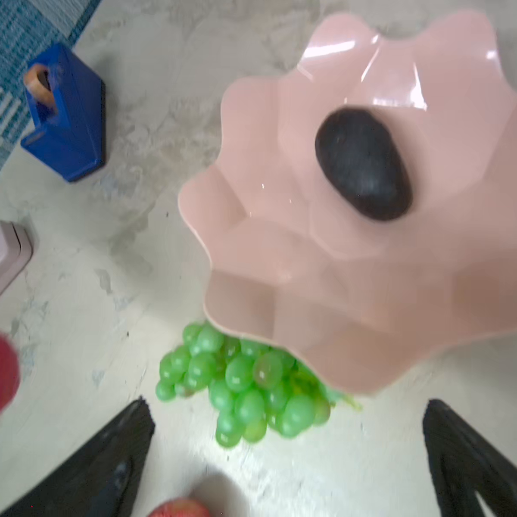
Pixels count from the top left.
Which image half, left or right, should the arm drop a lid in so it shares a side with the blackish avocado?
right
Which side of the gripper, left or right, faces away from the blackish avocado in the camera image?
left
